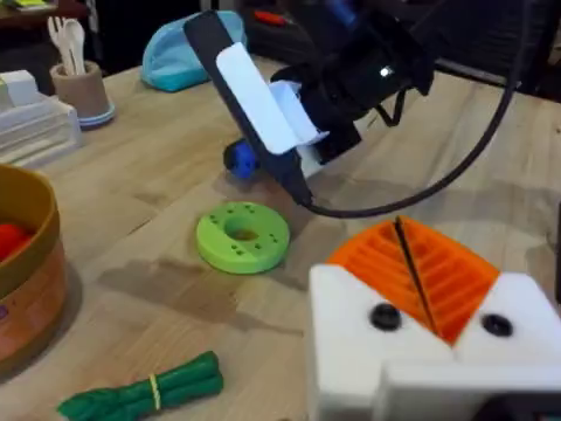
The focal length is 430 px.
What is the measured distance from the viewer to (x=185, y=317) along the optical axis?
0.342 metres

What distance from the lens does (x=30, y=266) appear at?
26.1cm

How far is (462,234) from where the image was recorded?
0.462 meters

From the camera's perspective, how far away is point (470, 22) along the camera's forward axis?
0.323 metres

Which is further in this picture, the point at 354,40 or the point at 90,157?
the point at 90,157

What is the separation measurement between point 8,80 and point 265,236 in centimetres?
34.4

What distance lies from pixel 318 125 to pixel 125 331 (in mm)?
237

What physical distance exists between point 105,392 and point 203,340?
82 millimetres

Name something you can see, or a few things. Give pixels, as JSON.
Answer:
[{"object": "white holder", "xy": [433, 352]}]

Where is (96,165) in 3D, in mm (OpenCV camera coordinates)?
(-216, -53, 504)

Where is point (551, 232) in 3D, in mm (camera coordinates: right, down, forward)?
(310, 25, 481)

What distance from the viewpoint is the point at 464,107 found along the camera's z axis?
755 millimetres

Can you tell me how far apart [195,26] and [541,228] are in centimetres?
43.1

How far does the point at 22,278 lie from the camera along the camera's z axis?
25.8 centimetres

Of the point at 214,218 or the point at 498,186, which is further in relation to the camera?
the point at 498,186

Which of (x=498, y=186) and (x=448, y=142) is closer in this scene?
(x=498, y=186)

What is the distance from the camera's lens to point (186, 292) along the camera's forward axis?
362 mm

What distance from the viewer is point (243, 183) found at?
19.77 inches
